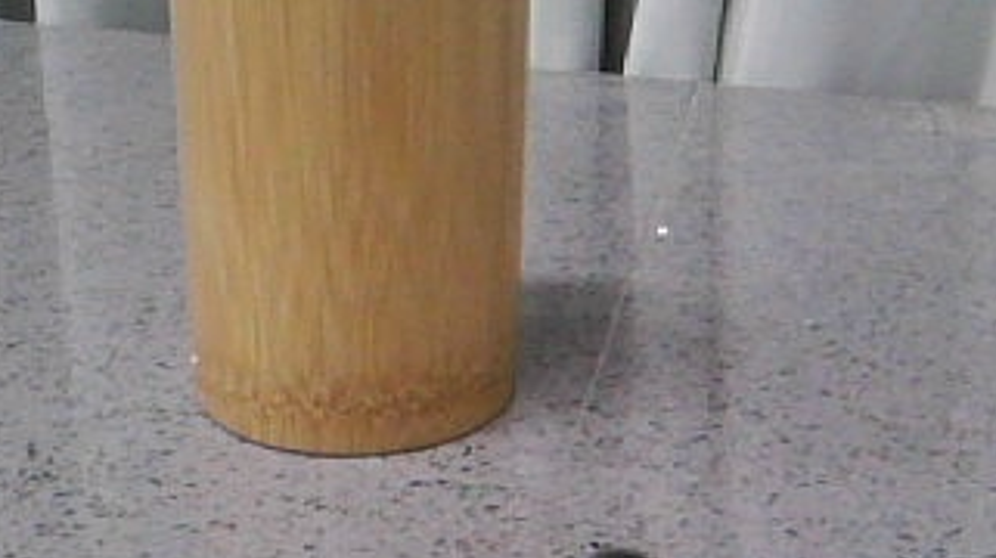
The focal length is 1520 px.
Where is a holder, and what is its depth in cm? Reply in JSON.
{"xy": [349, 141], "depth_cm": 31.7}
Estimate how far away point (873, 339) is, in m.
0.426
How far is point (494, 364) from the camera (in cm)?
36.0
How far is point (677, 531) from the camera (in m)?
0.324
